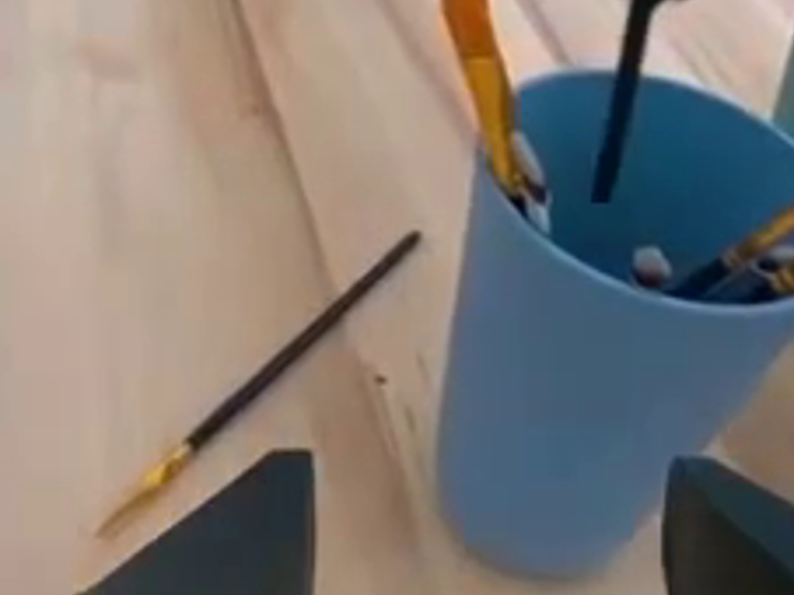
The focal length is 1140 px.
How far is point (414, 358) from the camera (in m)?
0.37
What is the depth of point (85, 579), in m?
0.30
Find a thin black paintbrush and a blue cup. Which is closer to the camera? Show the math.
Thin black paintbrush: at (257, 383), depth ≈ 35.1 cm
Blue cup: at (606, 369), depth ≈ 24.1 cm
Comparison: 24.1 < 35.1
Closer to the camera: blue cup
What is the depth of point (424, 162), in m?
0.45
